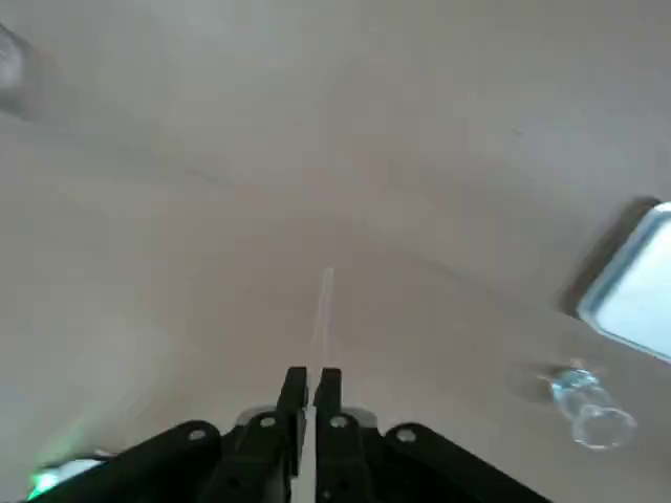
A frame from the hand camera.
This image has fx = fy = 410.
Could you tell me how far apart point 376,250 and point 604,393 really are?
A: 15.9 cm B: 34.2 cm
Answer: B
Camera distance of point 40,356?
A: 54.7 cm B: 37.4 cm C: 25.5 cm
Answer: A
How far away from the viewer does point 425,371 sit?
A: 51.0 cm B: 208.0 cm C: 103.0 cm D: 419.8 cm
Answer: A
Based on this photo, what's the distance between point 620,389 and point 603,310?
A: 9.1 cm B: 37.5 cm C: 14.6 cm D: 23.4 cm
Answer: C
